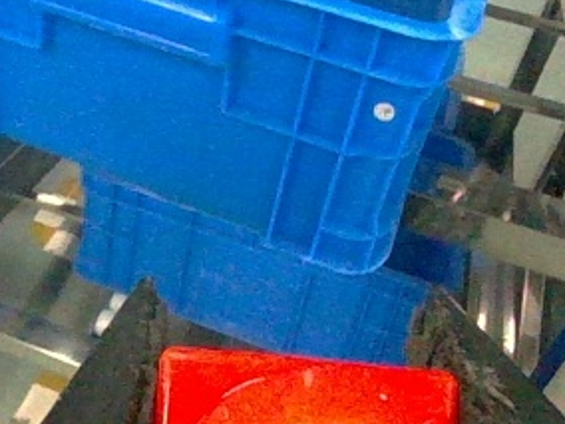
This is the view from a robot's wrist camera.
Where along the depth axis is the spot at [430, 106], counting from the camera?
A) 16.5 in
B) 8.2 in
Answer:
A
closer to camera: the spot at [96, 249] or the spot at [259, 124]?
A) the spot at [96, 249]
B) the spot at [259, 124]
Answer:
B
How far into the scene is the spot at [388, 343], counting from the camera?
A) 63.7 in
B) 19.0 in
C) 116.5 in
D) 34.8 in
Answer:
D
Tell me the distance from the camera to the spot at [456, 351].
A) 6.0 in
B) 2.0 in
C) 3.4 in
Answer:
C
Compute the depth of the spot at [518, 417] in camera coordinates.
A) 3.1 in
B) 1.4 in
Answer:
A
Could you work out the distance between the spot at [430, 106] and the spot at [388, 343]?
A) 90.1 in
B) 19.9 in
C) 42.3 in
Answer:
B
Let me check the distance from the spot at [259, 124] to the spot at [518, 417].
A) 30.9 in
B) 13.5 in
C) 20.5 in
Answer:
B
